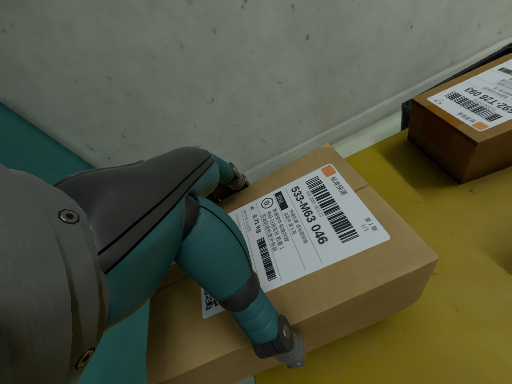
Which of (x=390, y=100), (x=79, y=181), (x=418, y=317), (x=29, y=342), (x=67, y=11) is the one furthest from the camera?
(x=390, y=100)

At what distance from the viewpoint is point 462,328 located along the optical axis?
0.634 feet

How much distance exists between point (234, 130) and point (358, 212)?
974 millimetres

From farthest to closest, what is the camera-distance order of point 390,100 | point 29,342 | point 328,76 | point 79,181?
point 390,100, point 328,76, point 79,181, point 29,342

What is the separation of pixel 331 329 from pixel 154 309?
0.439 feet

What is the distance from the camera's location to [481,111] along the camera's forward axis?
0.750 ft

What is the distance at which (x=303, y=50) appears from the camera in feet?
2.858

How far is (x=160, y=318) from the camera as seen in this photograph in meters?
0.160

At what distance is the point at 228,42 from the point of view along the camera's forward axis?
2.620 feet

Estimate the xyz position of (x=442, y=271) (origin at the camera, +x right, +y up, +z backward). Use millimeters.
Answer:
(189, -80, -222)

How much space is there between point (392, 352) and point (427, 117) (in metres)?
0.260

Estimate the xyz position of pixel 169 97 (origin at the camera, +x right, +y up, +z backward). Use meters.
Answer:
(-0.350, 0.383, -0.887)

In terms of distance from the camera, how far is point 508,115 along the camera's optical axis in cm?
21.4

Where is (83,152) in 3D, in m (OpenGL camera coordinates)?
(-0.764, 0.175, -0.971)

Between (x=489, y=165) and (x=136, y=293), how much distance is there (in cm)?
34.7

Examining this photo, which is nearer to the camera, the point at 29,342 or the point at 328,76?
the point at 29,342

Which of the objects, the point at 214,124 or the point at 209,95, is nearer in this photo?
the point at 209,95

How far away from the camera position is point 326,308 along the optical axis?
0.121 m

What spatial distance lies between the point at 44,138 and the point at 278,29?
3.275 feet

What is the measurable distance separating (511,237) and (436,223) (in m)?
0.057

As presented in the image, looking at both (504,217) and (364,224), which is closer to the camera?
(364,224)

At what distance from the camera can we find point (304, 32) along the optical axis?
0.828m

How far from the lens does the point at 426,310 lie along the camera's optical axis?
0.688 ft
